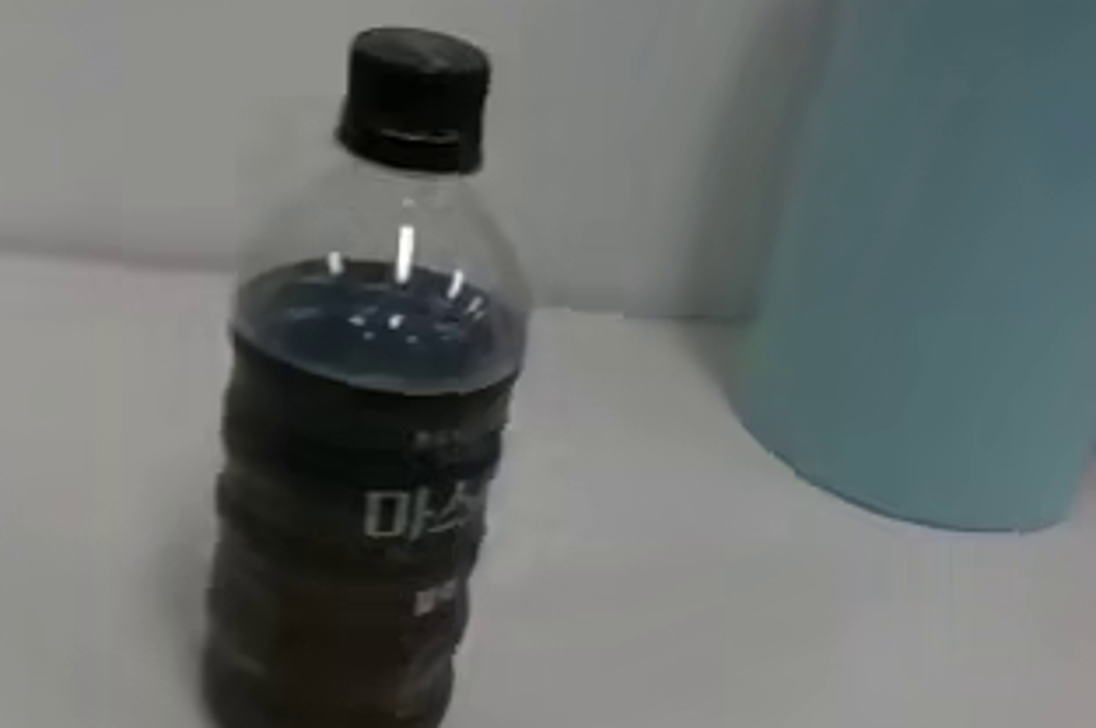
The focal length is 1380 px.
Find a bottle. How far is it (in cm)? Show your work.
Location: (362, 477)
Edges: (229, 380), (505, 430)
Apparent size = sqrt((505 - 229)^2 + (430 - 380)^2) = 280 px
True size: about 6.4 cm
Distance from the camera = focal length * true size / apparent size = 1380 * 6.4 / 280 = 31.5 cm
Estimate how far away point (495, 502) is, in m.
0.499
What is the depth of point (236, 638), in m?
0.345
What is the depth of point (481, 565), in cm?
46.4
